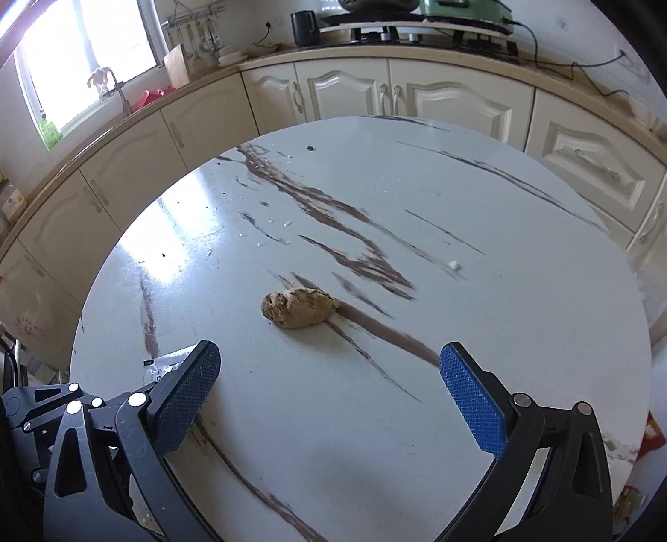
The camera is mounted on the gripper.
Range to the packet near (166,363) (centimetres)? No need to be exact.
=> 15 centimetres
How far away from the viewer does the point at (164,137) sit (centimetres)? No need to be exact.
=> 92 centimetres
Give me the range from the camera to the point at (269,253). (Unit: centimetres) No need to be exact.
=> 20 centimetres
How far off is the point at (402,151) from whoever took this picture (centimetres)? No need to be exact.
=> 28 centimetres
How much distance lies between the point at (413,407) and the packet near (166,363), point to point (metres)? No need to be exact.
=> 0.17 metres
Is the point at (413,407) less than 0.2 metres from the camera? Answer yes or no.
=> Yes
